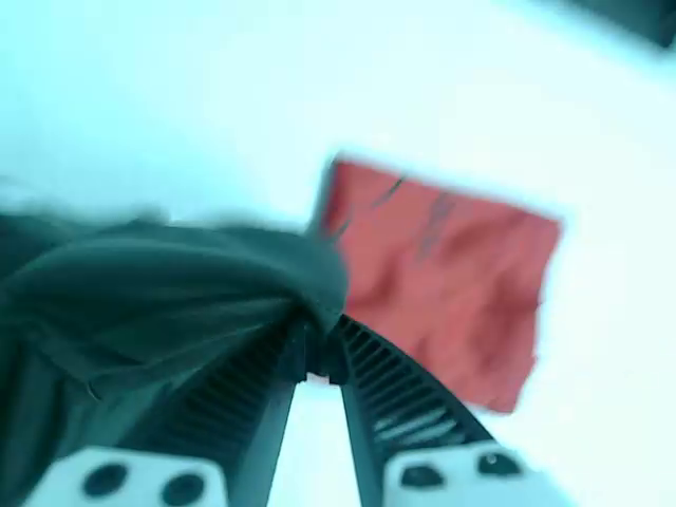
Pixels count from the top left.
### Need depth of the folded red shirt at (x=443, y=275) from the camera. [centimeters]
30.4 cm

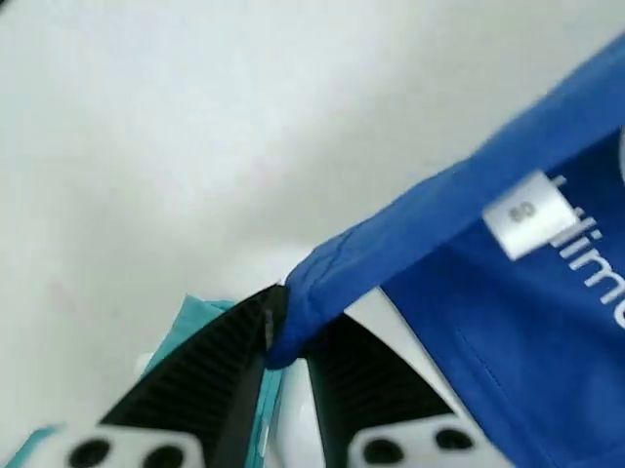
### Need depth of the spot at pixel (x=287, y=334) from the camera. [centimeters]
11.5 cm

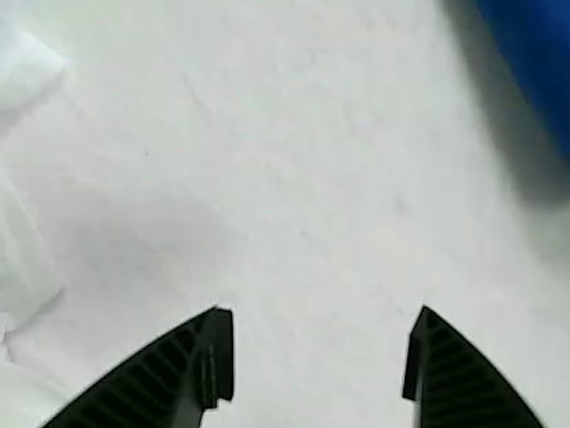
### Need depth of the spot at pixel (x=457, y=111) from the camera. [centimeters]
19.0 cm

